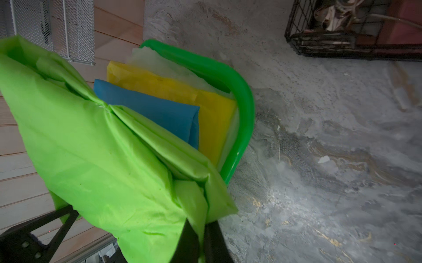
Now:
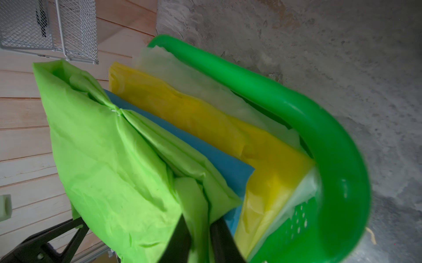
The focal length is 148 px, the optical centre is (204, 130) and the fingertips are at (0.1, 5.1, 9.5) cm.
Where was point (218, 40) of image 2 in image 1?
[191, 46]
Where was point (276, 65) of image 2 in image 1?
[229, 60]
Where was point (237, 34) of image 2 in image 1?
[204, 40]
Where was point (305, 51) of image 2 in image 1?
[244, 49]
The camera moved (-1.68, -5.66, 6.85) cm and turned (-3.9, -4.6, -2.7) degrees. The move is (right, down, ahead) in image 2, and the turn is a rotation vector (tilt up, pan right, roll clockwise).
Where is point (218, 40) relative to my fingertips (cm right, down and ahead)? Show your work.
Match in image 1: (191, 46)
Lens distortion: small
Corrected for the turn = (191, 46) rotated by (3.9, 4.6, 2.7) degrees = (207, 32)
Parallax in x = 207 − 218 = -11 px
Pixels from centre = 207 − 204 = 3 px
Depth = (focal length × move right − pixels from centre × move ahead) ÷ parallax = (148 × (-1.68) − 3 × 6.85) ÷ (-11) = (-248.64 − 20.55) ÷ (-11) = -269.19 ÷ (-11) = 24.5 cm
Right of the camera ≈ 2.3 cm
Down from the camera ≈ -13.9 cm
From the fingertips = (right, down, depth) − fingertips = (2.3, -13.9, 24.5) − (0.1, 5.1, 9.5) = (2.2, -19.0, 15.0) cm
Between the fingers? no
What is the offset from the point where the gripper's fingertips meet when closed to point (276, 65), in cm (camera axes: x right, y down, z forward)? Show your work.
Match in image 1: (229, 60)
Lens distortion: small
Corrected for the turn = (229, 60) rotated by (3.9, 4.6, 2.7) degrees = (246, 47)
Parallax in x = 246 − 276 = -30 px
Pixels from centre = 246 − 204 = 42 px
Depth = (focal length × move right − pixels from centre × move ahead) ÷ parallax = (148 × (-1.68) − 42 × 6.85) ÷ (-30) = (-248.64 − 287.7) ÷ (-30) = -536.34 ÷ (-30) = 17.9 cm
Right of the camera ≈ 8.7 cm
Down from the camera ≈ -7.4 cm
From the fingertips = (right, down, depth) − fingertips = (8.7, -7.4, 17.9) − (0.1, 5.1, 9.5) = (8.6, -12.5, 8.4) cm
Between the fingers? no
